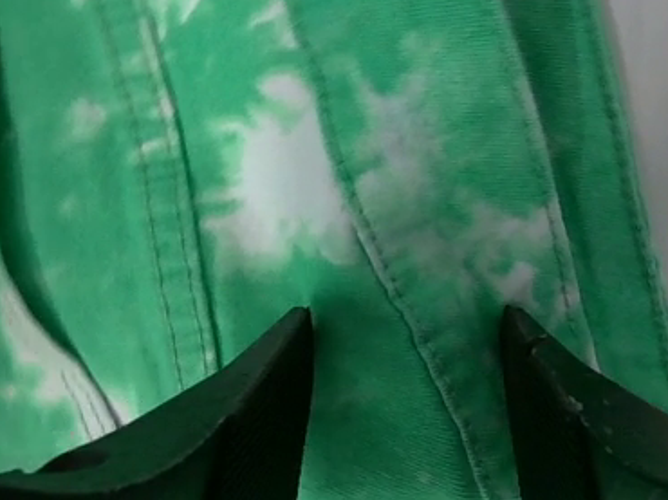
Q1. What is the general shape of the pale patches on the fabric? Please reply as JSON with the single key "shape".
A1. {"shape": "irregular"}

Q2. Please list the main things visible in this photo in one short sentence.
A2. The photo shows a green and white patterned fabric item with stitched seams, two dark gripper fingers and a pale surface at the edge.

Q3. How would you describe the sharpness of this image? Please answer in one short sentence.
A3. The image is somewhat soft and slightly blurry.

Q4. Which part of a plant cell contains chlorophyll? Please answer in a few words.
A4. The chloroplasts.

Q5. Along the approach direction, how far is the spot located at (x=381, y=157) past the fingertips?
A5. 1.9 cm

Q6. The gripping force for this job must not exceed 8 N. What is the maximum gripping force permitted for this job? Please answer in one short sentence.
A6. The maximum permitted gripping force is 8 N.

